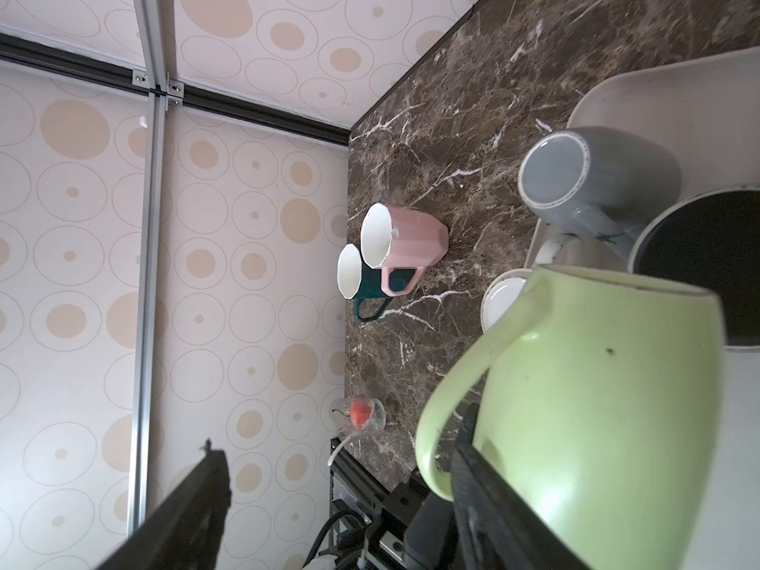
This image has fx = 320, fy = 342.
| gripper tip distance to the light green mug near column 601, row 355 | 9.7 cm |
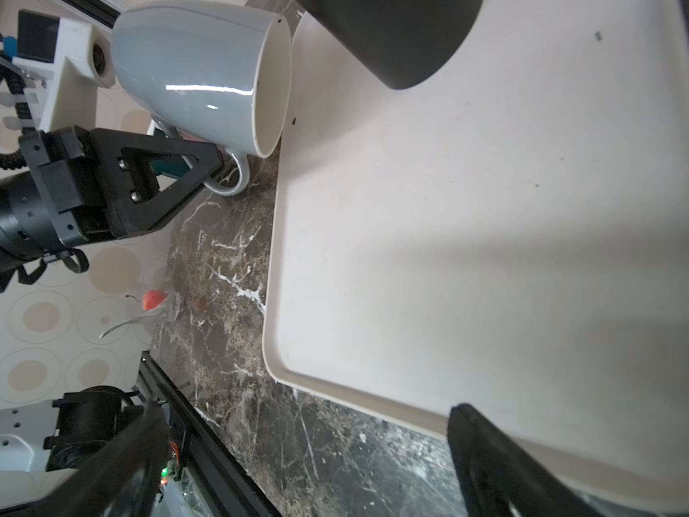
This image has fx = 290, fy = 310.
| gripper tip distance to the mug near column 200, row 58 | 18.8 cm |
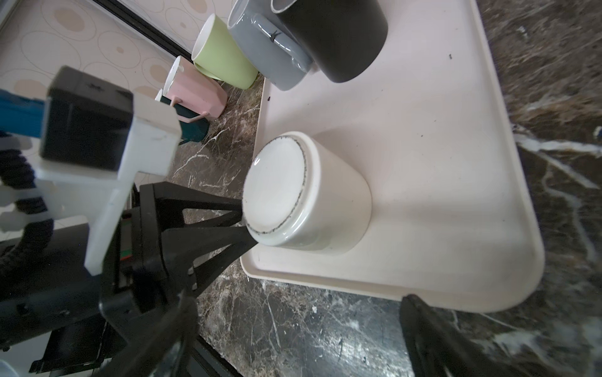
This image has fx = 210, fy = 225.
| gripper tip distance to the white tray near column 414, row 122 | 16.3 cm |
